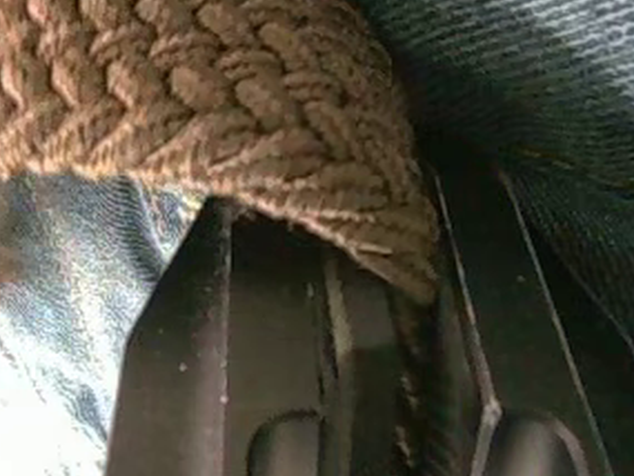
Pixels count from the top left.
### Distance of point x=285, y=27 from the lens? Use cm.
Around 6.7 cm

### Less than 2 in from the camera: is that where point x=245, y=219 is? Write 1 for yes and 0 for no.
0

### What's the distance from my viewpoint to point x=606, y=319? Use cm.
Around 6.7 cm

